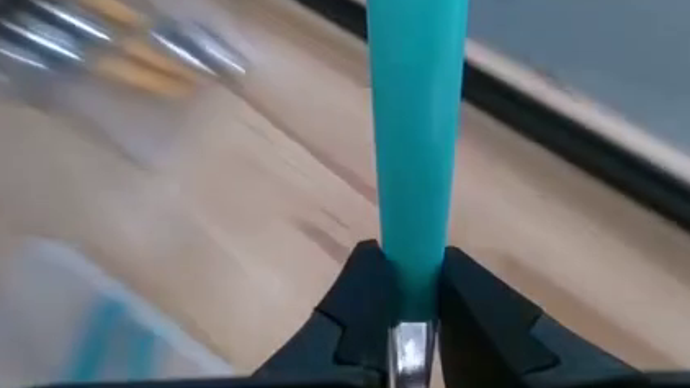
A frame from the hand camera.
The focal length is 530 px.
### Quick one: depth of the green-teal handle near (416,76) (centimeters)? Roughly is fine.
Roughly 7 centimeters.

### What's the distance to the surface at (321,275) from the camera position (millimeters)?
340 millimeters from the camera.

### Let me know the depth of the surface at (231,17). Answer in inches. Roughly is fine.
I'd estimate 18 inches.

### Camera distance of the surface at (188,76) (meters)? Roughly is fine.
It's roughly 0.44 meters from the lens.

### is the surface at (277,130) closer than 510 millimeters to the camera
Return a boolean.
true

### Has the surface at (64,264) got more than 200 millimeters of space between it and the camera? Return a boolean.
true

